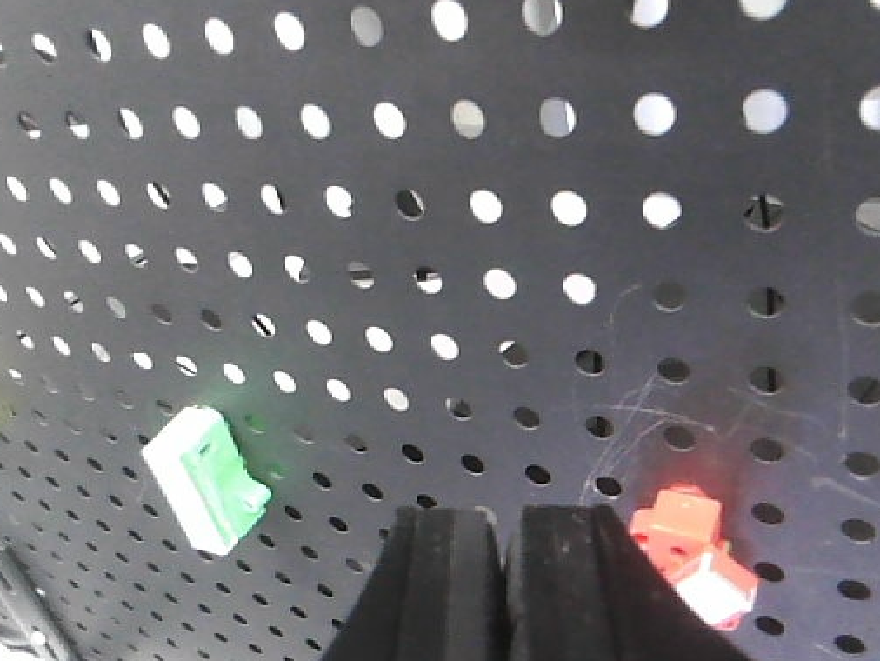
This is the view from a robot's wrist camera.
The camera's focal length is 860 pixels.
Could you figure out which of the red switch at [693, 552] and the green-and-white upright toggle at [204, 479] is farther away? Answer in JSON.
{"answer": "green-and-white upright toggle"}

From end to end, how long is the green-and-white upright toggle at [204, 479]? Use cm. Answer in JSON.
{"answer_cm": 3.9}

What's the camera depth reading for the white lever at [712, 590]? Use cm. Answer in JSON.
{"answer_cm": 17.8}

